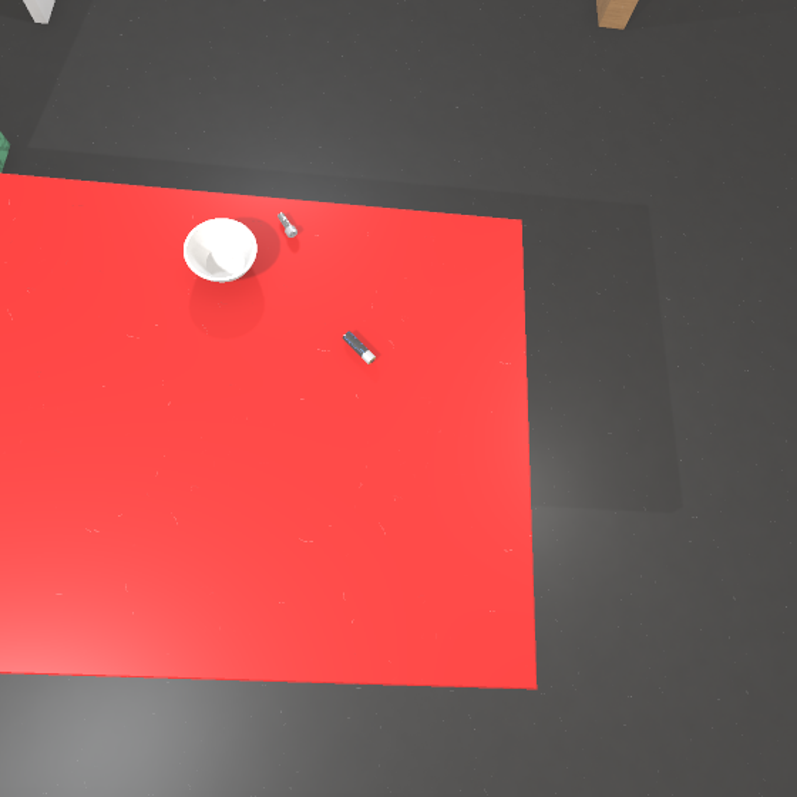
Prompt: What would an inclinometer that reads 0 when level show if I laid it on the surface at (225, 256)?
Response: Approximately 0°

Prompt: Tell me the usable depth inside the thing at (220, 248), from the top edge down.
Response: Approximately 3.3 centimetres

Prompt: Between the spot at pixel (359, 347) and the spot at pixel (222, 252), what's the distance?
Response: Approximately 23.7 centimetres

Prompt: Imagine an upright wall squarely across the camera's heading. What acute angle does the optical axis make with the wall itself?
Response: Approximately 19°

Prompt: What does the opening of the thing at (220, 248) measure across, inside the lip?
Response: Approximately 8.7 centimetres

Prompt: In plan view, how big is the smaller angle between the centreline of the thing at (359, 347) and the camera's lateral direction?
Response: Approximately 45°

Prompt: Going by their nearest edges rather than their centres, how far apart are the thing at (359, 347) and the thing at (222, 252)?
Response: Approximately 15.1 centimetres

